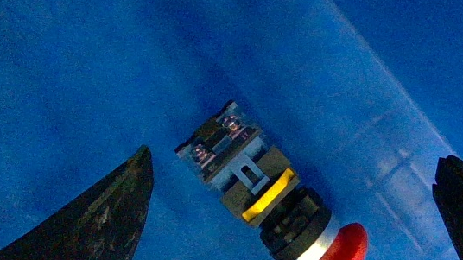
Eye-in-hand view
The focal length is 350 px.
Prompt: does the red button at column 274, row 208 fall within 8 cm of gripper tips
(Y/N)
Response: Y

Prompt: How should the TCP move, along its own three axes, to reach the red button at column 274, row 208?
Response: left 0.4 cm, down 4.4 cm, forward 2.2 cm

